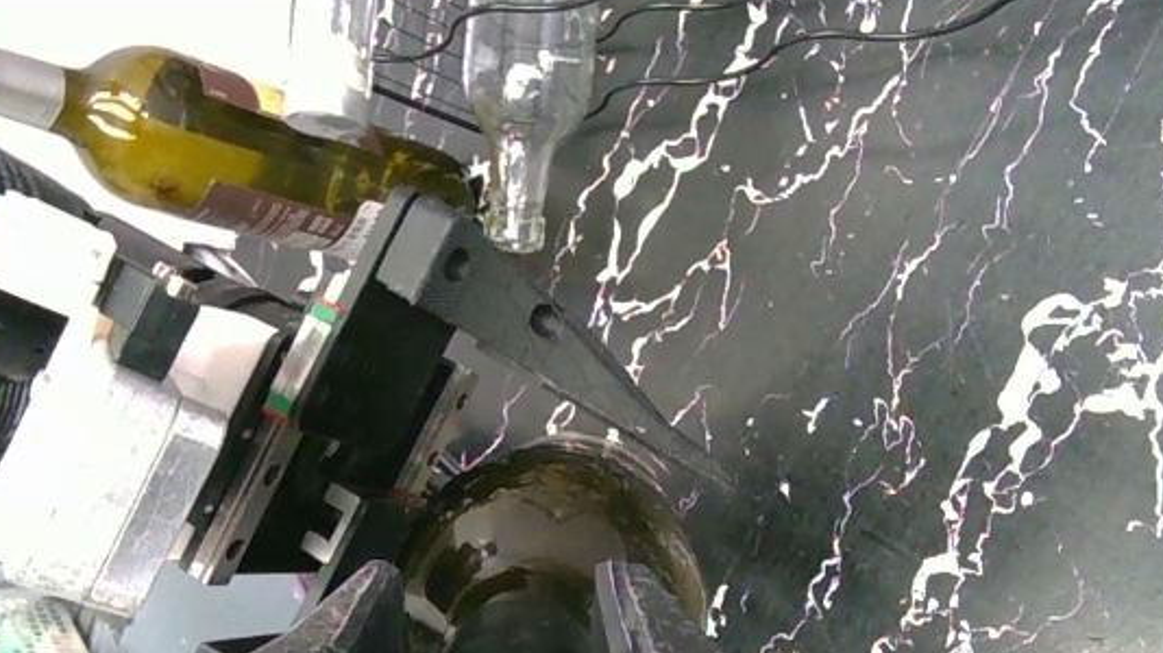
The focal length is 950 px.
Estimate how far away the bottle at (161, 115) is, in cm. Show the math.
Actual size ≈ 7.0 cm
Opposite edges: (130, 202), (183, 57)
Size in the image = √((183 − 130)² + (202 − 57)²) = 154 px
Depth = focal length × actual size ÷ size in the image = 950 × 7.0 ÷ 154 = 43.2 cm
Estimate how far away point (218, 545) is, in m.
0.220
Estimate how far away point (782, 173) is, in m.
0.418
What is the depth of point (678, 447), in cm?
26.9
